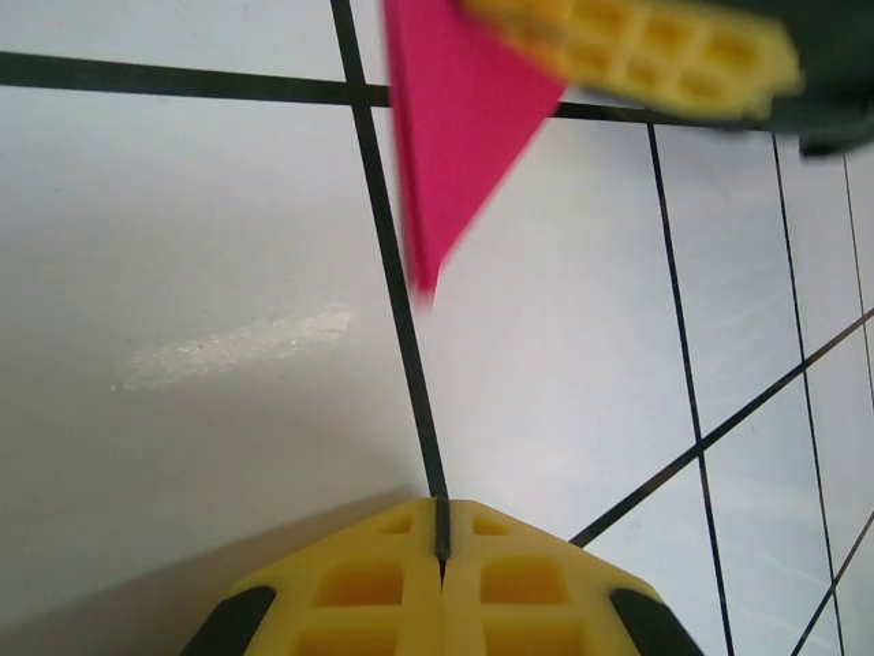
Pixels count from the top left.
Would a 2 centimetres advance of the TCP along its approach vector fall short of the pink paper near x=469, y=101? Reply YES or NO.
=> YES.
